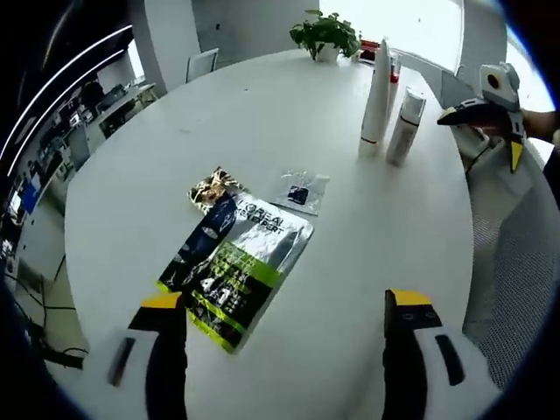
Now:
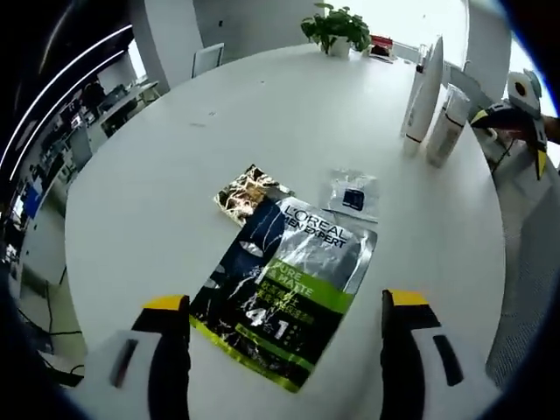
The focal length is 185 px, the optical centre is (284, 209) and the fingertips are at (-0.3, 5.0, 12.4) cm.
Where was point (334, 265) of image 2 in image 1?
[272, 248]
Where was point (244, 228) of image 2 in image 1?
[206, 217]
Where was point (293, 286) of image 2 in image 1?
[237, 262]
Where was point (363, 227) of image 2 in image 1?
[302, 218]
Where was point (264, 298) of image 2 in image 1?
[214, 271]
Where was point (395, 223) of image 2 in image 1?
[335, 216]
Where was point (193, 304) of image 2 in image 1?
[164, 274]
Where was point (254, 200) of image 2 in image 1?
[216, 195]
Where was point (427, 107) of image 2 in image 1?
[377, 108]
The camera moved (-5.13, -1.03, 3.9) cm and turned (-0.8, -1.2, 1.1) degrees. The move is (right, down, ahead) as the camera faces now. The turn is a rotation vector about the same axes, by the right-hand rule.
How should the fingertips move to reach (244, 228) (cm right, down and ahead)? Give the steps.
Same point in image 1: (206, 217)
Lens distortion: too large to triangulate
Estimated depth ~ 17.5 cm
Right of the camera = (x - centre x) * depth / focal length = (244 - 284) * 17.5 / 185 = -3.8 cm
Down from the camera = (y - centre y) * depth / focal length = (228 - 209) * 17.5 / 185 = 1.8 cm
From the fingertips = (right, down, depth) - fingertips = (-3.8, 1.8, 17.5) - (-0.3, 5.0, 12.4) = (-3.5, -3.2, 5.1) cm
If I closed now, would that point be between the fingertips? no
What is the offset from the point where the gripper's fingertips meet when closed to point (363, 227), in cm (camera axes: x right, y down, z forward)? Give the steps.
Same point in image 1: (302, 218)
Lens distortion: too large to triangulate
Estimated depth ~ 16.9 cm
Right of the camera ~ 7.8 cm
Down from the camera ~ 1.7 cm
From the fingertips = (right, down, depth) - fingertips = (7.8, 1.7, 16.9) - (-0.3, 5.0, 12.4) = (8.1, -3.3, 4.5) cm
If I closed now, would that point be between the fingertips? no
